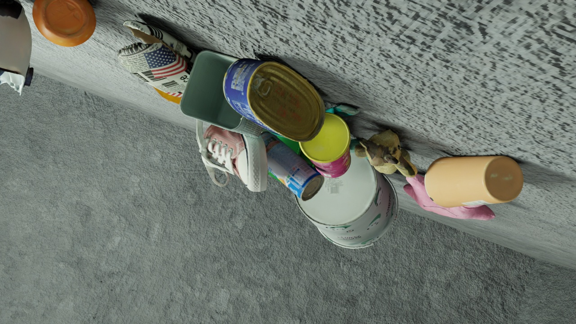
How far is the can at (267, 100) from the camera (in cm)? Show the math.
Endpoints: (225, 73), (323, 122)
Real span ≈ 13.5 cm
Span in the image = √((323 - 225)² + (122 - 73)²) = 110 px
Focal length ≈ 410 px
Distance from the camera = focal length × real span / span in the image = 410 × 13.5 / 110 = 50.3 cm
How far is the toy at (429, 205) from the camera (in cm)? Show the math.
Endpoints: (406, 177), (494, 218)
Real span ≈ 20.7 cm
Span in the image = √((494 - 406)² + (218 - 177)²) = 97 px
Distance from the camera = focal length × real span / span in the image = 410 × 20.7 / 97 = 87.5 cm
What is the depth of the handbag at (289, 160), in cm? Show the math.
Endpoints: (261, 135), (312, 179)
Real span ≈ 13.3 cm
Span in the image = √((312 - 261)² + (179 - 135)²) = 67 px
Distance from the camera = focal length × real span / span in the image = 410 × 13.3 / 67 = 81.4 cm
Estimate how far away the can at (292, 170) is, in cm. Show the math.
Endpoints: (260, 135), (321, 186)
Real span ≈ 13.4 cm
Span in the image = √((321 - 260)² + (186 - 135)²) = 80 px
Distance from the camera = focal length × real span / span in the image = 410 × 13.4 / 80 = 68.7 cm
